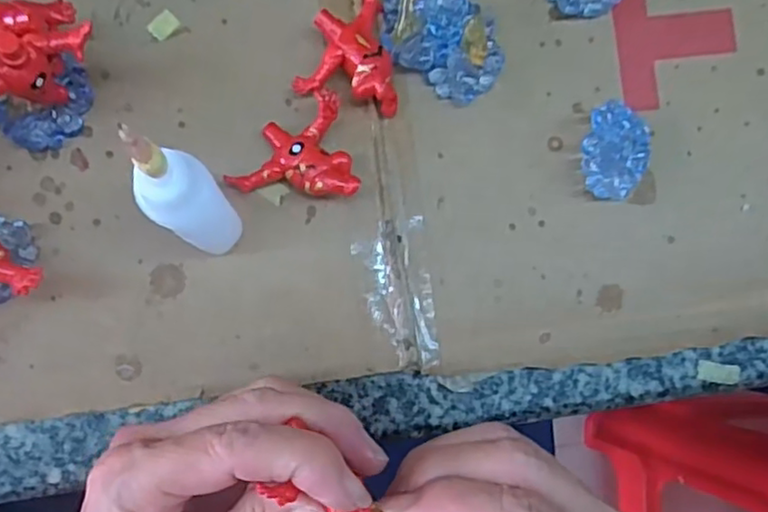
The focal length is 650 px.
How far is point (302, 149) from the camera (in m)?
0.24
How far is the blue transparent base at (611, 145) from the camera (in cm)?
25.6
